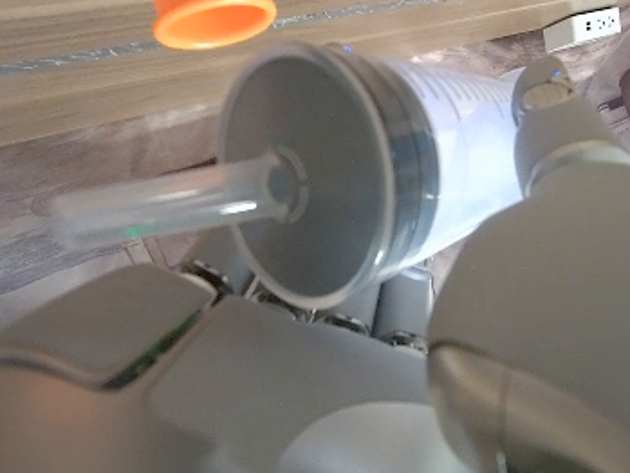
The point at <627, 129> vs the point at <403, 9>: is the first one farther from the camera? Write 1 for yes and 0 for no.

1

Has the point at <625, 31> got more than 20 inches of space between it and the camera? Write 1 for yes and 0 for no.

1

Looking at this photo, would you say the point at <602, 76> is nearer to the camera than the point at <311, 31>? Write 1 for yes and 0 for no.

0

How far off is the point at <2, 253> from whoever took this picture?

22.3 inches.

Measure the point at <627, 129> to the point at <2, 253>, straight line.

46.3 inches.

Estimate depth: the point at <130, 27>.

11.5 inches.

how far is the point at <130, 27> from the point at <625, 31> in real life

39.5 inches.

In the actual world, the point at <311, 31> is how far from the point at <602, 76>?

30.8 inches.

